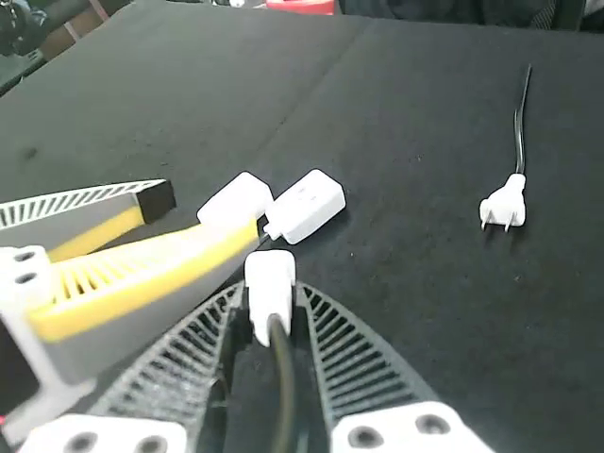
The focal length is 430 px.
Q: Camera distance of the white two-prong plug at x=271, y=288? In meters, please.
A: around 0.119 meters
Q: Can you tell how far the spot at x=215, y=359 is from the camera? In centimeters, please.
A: around 9.2 centimeters
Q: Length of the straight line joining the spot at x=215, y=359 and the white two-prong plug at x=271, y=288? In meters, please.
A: around 0.030 meters
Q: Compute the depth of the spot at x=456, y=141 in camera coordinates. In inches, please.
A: around 11.3 inches
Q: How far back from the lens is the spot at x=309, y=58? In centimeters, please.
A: around 38.5 centimeters
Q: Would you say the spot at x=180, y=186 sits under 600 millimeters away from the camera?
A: yes
